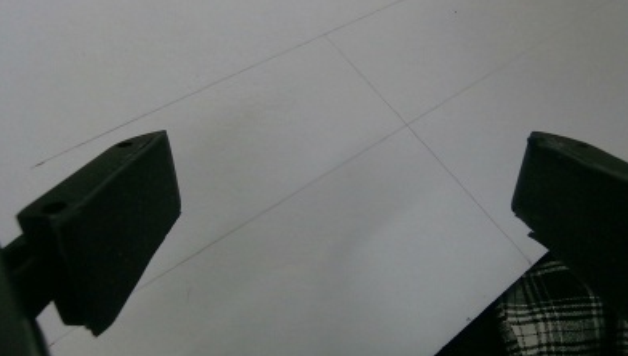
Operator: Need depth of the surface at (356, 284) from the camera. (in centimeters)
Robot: Approximately 17.9 centimeters
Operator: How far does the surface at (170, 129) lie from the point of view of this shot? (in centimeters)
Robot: Approximately 21.2 centimeters
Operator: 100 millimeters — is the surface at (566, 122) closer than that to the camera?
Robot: No
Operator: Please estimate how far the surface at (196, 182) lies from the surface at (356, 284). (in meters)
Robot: Approximately 0.105 meters
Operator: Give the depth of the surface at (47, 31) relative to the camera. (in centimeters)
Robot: Approximately 23.8 centimeters
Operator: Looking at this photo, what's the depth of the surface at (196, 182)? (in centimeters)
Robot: Approximately 19.8 centimeters
